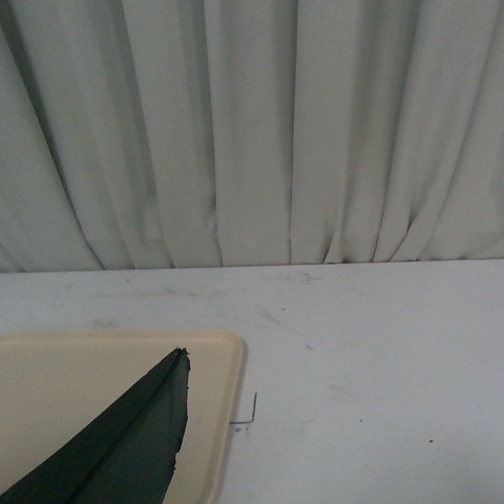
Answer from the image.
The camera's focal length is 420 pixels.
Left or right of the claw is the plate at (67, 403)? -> The answer is left.
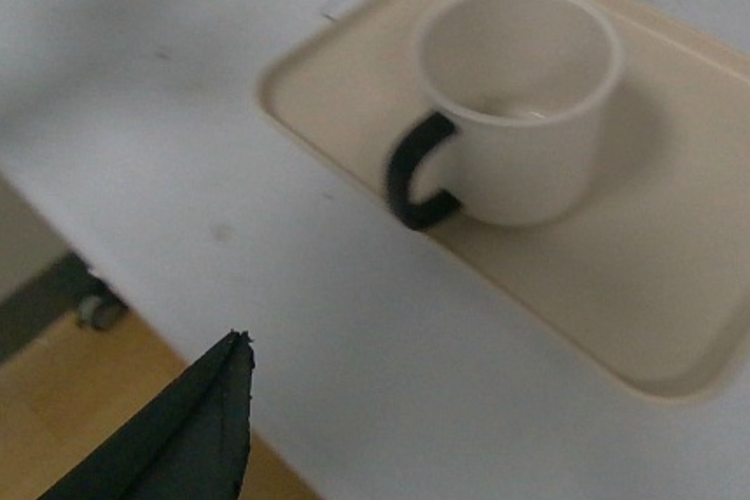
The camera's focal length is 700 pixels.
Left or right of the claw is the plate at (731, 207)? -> The answer is right.
